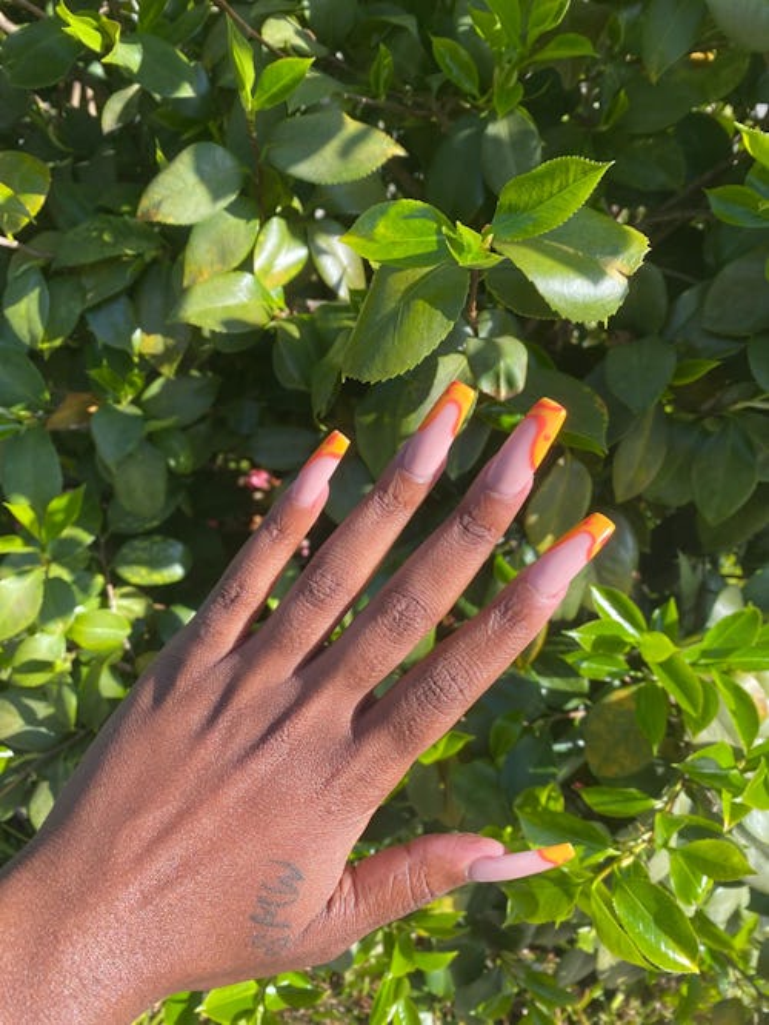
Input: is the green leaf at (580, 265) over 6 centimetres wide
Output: No
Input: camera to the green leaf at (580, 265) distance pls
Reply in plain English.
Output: The estimated depth of the green leaf at (580, 265) from the camera is 44.1 centimetres.
